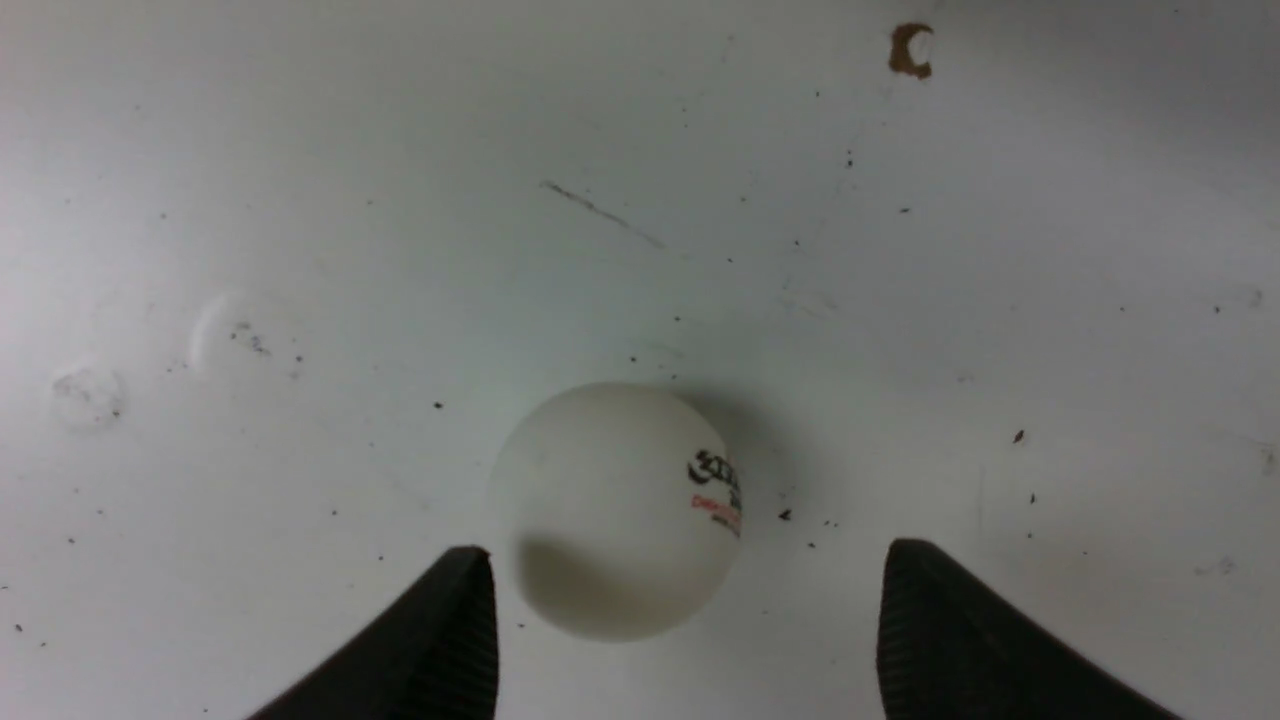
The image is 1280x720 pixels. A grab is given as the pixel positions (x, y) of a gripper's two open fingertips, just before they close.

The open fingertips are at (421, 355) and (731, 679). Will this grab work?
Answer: Yes

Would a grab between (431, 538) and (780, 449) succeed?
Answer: Yes

